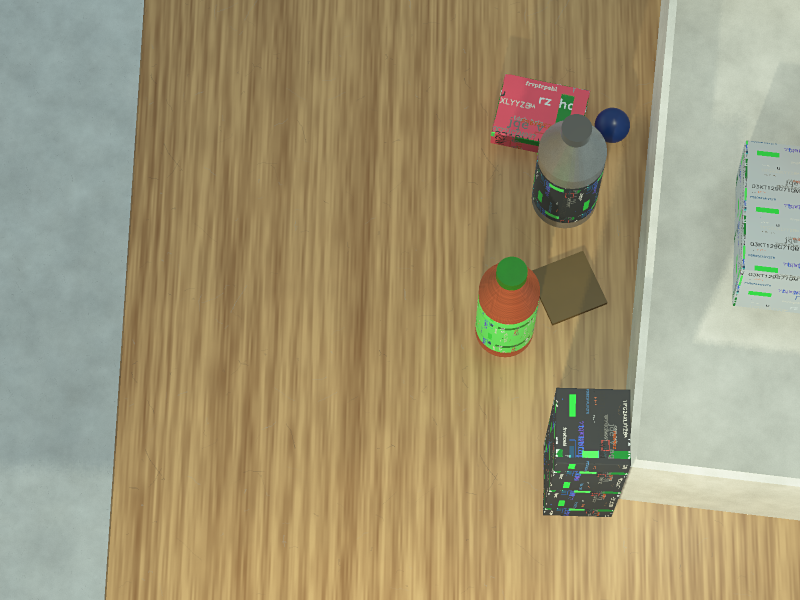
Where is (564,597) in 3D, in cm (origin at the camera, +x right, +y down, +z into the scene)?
(16.2, 29.3, 206.1)

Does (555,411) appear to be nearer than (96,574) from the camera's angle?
Yes

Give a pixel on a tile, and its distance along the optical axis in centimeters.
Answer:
[569,288], 216.7 centimeters

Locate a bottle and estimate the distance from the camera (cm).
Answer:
(568,172), 207.3 cm

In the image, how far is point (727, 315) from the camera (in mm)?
2159

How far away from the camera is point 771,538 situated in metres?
2.081

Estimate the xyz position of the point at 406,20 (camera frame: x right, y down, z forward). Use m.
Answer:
(0.007, -0.305, 2.280)

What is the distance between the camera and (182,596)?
6.768 ft

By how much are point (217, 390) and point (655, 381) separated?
0.447m

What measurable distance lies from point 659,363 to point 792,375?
0.136 metres

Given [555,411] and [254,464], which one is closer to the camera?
[555,411]

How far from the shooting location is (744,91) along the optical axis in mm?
2246

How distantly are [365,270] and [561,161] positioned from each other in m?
0.249

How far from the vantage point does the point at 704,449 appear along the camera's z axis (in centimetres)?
211.0

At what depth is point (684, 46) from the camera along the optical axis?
2265mm

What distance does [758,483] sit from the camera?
6.504 ft

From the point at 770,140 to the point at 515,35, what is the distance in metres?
0.297

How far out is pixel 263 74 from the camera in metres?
2.258

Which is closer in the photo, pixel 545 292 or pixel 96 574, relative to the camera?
pixel 545 292
